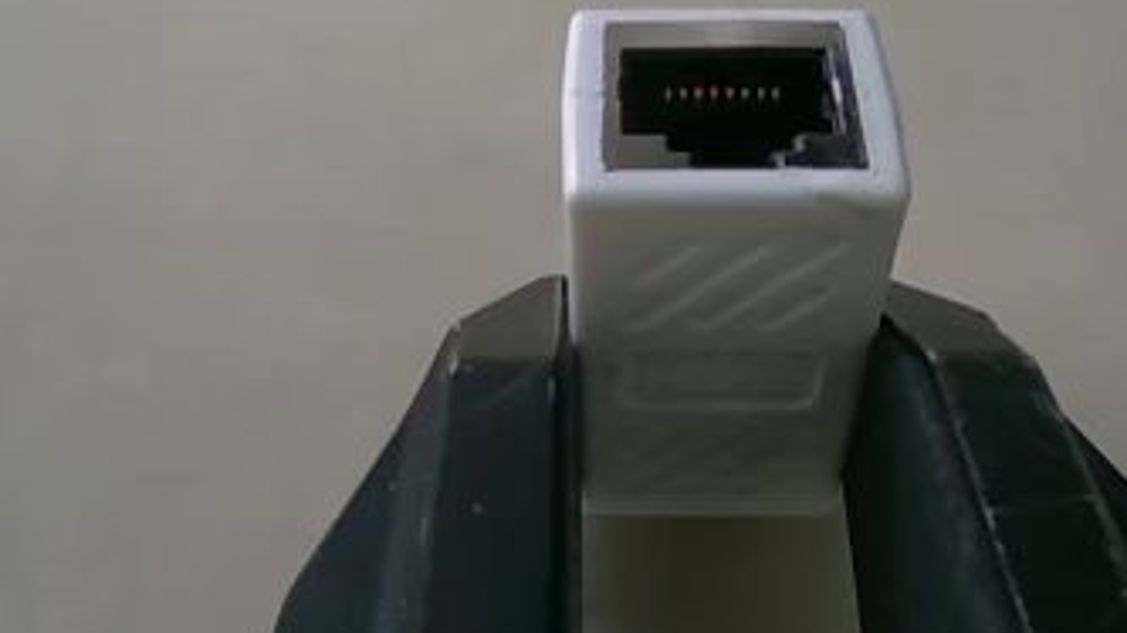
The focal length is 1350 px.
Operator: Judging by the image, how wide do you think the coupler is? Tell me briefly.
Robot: Measured across, the coupler comes to 2.0 centimeters.
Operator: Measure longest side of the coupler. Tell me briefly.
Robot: Measured end to end, the coupler is approximately 3.6 centimeters.
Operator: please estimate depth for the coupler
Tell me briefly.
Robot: In camera coordinates, the coupler has a depth of 7.9 centimeters.
